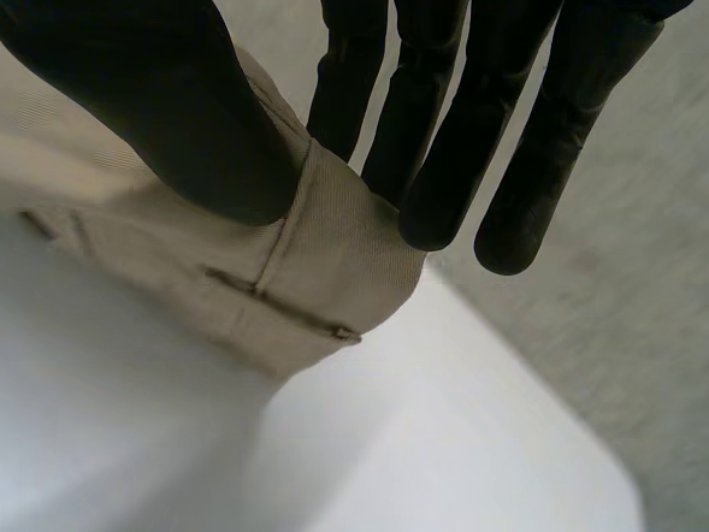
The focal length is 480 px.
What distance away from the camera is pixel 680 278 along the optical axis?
560mm

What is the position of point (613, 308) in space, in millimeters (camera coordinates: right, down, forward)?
(332, 55, 601)

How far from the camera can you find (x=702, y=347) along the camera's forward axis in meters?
0.56

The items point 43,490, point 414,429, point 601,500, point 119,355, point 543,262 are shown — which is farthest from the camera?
point 543,262

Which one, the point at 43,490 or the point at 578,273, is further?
the point at 578,273

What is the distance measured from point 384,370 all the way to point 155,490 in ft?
0.76

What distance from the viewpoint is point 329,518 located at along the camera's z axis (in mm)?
287

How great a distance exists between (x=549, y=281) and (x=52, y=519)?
0.59 meters

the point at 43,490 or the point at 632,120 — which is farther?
the point at 632,120

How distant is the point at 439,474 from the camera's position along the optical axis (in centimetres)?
37.5

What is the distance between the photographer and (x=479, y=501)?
385 millimetres

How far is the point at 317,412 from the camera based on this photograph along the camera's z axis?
34.2cm

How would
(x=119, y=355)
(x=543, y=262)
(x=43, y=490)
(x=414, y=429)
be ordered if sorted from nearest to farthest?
(x=43, y=490) < (x=119, y=355) < (x=414, y=429) < (x=543, y=262)

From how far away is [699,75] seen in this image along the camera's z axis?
1.701 ft

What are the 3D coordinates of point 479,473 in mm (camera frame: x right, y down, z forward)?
(109, 181, 411)

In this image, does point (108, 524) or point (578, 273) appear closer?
point (108, 524)

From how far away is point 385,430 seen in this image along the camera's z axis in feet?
1.22

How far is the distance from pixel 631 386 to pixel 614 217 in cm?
22.2

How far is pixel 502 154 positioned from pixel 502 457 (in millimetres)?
383

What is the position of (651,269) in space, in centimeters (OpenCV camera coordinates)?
(36.5, 0.4, 57.3)

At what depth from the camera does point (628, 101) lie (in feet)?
1.82

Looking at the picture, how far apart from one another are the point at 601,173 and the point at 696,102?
12.1 cm

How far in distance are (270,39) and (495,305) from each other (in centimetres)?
55.2
